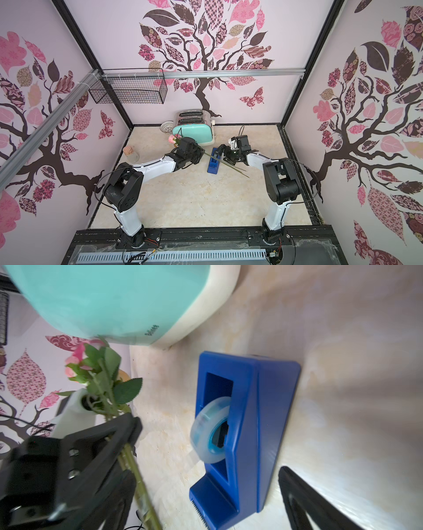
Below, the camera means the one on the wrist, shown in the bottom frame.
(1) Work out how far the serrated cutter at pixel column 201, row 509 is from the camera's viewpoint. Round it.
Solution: 13 centimeters
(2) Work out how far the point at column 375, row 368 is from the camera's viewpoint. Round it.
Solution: 9 centimeters
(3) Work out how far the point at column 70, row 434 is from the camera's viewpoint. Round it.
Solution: 15 centimeters
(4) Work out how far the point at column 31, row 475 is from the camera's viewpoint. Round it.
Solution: 12 centimeters
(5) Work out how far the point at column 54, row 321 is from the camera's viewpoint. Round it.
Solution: 19 centimeters
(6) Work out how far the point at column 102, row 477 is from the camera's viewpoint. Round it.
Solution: 13 centimeters
